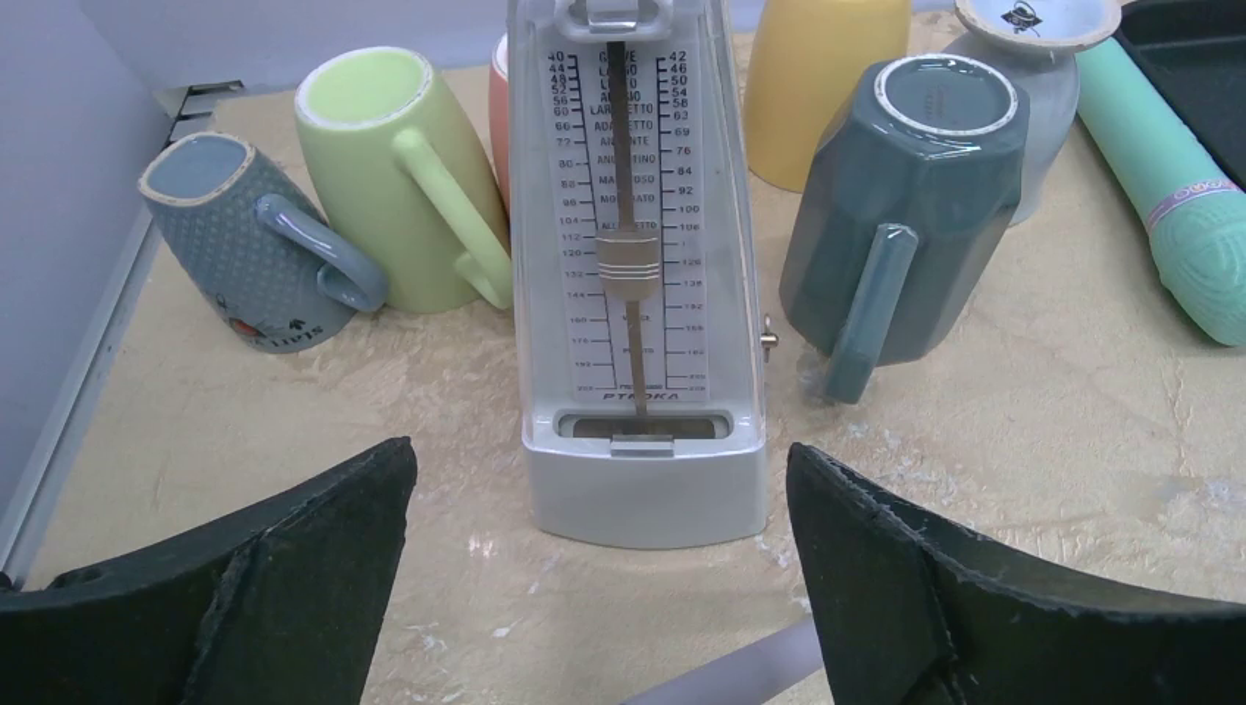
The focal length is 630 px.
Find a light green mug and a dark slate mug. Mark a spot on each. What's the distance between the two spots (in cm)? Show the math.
Light green mug: at (390, 163), depth ≈ 25.1 cm
Dark slate mug: at (902, 206), depth ≈ 21.9 cm
Difference across the image ≈ 19.3 cm
Depth difference = 25.1 - 21.9 = 3.2 cm
Total distance = √(difference across the image² + depth difference²) = √(19.3² + 3.2²) = 19.6 cm
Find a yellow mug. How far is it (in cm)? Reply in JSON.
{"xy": [823, 81], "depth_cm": 29.7}
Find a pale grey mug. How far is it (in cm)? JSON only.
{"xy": [1035, 75], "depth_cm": 27.0}
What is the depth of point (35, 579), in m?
0.255
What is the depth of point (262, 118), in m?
0.415
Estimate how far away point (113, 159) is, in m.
0.399
